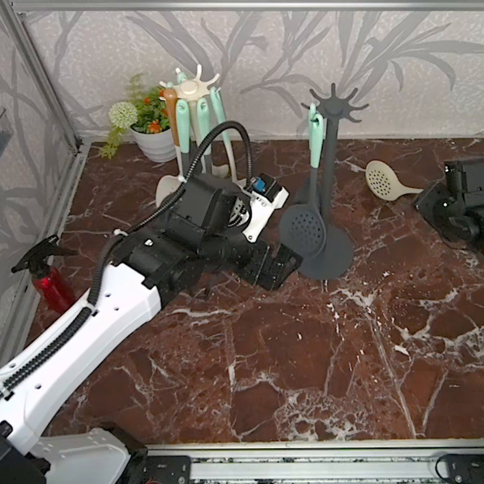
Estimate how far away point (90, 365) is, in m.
0.47
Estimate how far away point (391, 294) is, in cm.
96.2
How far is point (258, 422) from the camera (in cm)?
80.9
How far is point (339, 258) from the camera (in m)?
1.02
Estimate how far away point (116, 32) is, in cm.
103.4
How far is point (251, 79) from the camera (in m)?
1.14
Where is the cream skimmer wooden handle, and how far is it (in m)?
(171, 94), 0.727 m
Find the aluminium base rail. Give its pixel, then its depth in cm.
(341, 478), 76.4 cm
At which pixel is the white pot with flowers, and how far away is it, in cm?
(148, 127), 109.7 cm
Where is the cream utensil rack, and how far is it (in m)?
(194, 89), 0.743 m
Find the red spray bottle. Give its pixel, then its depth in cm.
(38, 261), 83.4 cm
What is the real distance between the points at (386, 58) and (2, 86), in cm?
82.2
